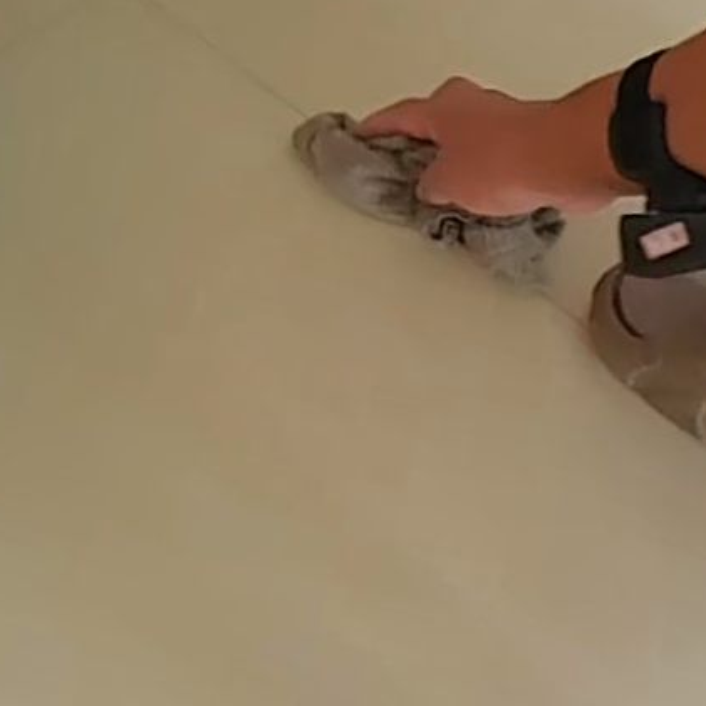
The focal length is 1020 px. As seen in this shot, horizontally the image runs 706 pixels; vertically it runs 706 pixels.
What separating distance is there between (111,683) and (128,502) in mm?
108

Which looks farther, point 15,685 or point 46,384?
point 46,384

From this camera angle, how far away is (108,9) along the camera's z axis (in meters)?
0.739

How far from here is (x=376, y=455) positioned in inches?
25.47

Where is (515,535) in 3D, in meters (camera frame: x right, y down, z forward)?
(0.099, 0.111, 0.622)

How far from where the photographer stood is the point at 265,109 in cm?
72.1

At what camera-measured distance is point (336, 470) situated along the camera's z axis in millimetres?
643

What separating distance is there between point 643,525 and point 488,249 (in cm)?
19.6

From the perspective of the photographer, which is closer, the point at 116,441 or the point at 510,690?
the point at 510,690

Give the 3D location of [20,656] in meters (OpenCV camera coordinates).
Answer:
(-0.187, 0.171, 0.582)

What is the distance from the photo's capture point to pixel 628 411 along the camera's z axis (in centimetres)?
64.5

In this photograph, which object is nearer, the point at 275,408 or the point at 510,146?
the point at 510,146

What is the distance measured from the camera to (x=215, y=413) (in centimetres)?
65.1

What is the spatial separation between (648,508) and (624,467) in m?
0.029

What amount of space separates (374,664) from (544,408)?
0.192 metres

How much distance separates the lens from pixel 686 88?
0.459m

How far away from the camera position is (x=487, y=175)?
0.577 meters

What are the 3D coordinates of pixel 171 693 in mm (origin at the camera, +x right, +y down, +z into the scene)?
(-100, 189, 570)

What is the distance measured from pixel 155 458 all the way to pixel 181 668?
130 millimetres

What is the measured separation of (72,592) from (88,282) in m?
0.194

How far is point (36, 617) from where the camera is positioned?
594mm
